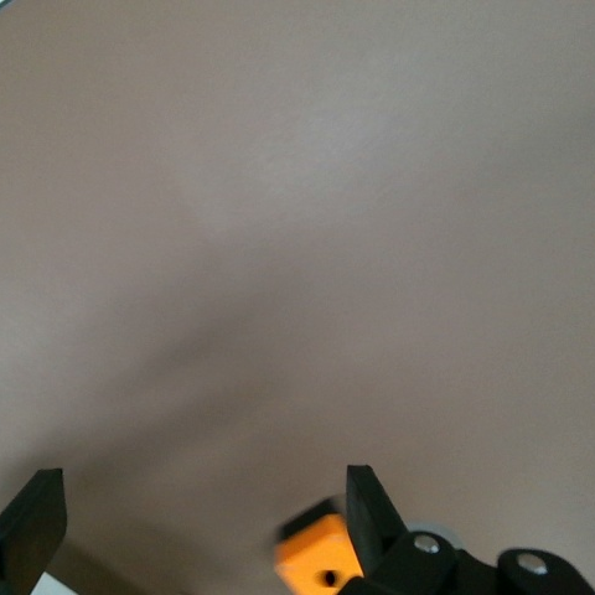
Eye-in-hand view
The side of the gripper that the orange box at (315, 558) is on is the right.
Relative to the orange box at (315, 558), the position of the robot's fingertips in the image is higher.
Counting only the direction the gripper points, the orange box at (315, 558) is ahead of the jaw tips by 29.2 cm.
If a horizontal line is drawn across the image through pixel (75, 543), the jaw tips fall above it.
